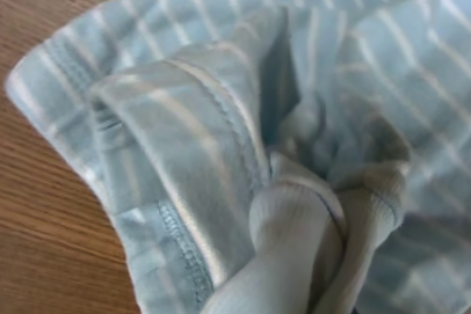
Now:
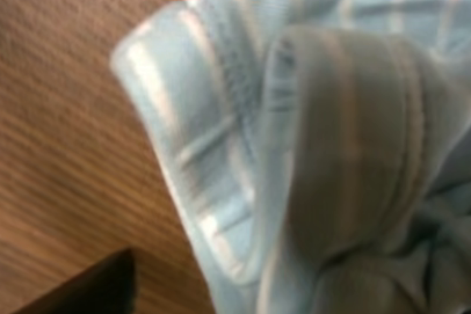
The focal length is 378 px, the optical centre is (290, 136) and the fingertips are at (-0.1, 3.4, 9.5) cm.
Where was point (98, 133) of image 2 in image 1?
[20, 125]
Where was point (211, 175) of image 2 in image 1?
[82, 143]
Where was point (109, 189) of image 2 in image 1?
[35, 160]
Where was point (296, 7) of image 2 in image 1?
[108, 33]
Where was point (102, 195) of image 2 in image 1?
[31, 165]
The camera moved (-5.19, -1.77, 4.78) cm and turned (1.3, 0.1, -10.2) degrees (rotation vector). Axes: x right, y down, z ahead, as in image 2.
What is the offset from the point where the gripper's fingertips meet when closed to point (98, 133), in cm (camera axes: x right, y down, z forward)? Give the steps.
Match in image 1: (20, 125)
Lens distortion: small
Corrected for the turn = (20, 125) rotated by (-1.3, -0.1, 10.2) degrees = (25, 86)
Shift in x = 25 - 98 = -73 px
Pixels from centre = 25 - 290 = -265 px
Depth = (focal length * move right - pixels from centre * move ahead) / shift = (378 * (-5.19) - (-265) * 4.78) / (-73) = (-1961.82 - (-1266.7)) / (-73) = -695.12 / (-73) = 9.5 cm
Right of the camera = (x - centre x) * depth / focal length = (98 - 290) * 9.5 / 378 = -4.8 cm
Down from the camera = (y - centre y) * depth / focal length = (133 - 136) * 9.5 / 378 = -0.1 cm
From the fingertips = (right, down, depth) - fingertips = (-4.8, -0.1, 9.5) - (-0.1, 3.4, 9.5) = (-4.7, -3.5, 0.0) cm
If I closed now, would that point be between the fingertips? no
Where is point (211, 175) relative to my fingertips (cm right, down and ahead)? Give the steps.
Match in image 1: (82, 143)
Lens distortion: small
Corrected for the turn = (82, 143) rotated by (-1.3, -0.1, 10.2) degrees = (83, 115)
Shift in x = 83 - 211 = -128 px
Pixels from centre = 83 - 290 = -207 px
Depth = (focal length * move right - pixels from centre * move ahead) / shift = (378 * (-5.19) - (-207) * 4.78) / (-128) = (-1961.82 - (-989.46)) / (-128) = -972.36 / (-128) = 7.6 cm
Right of the camera = (x - centre x) * depth / focal length = (211 - 290) * 7.6 / 378 = -1.6 cm
Down from the camera = (y - centre y) * depth / focal length = (175 - 136) * 7.6 / 378 = 0.8 cm
From the fingertips = (right, down, depth) - fingertips = (-1.6, 0.8, 7.6) - (-0.1, 3.4, 9.5) = (-1.5, -2.6, -1.9) cm
If I closed now, would that point be between the fingertips? no
